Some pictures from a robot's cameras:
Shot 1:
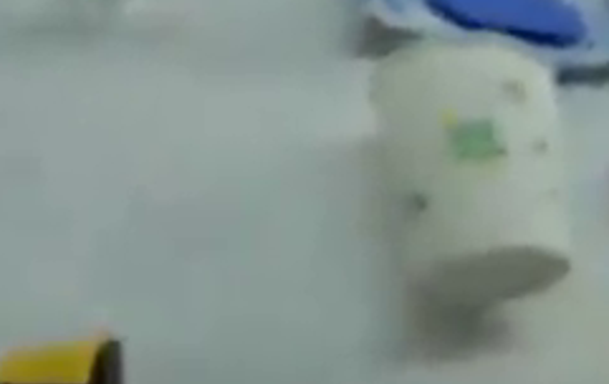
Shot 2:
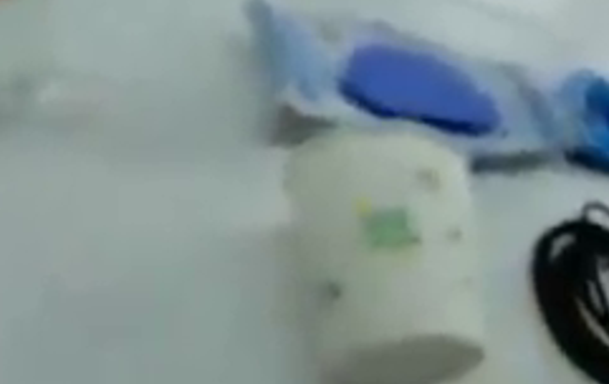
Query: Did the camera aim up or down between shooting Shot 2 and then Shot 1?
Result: down
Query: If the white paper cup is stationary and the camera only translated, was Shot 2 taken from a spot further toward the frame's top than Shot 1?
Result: yes
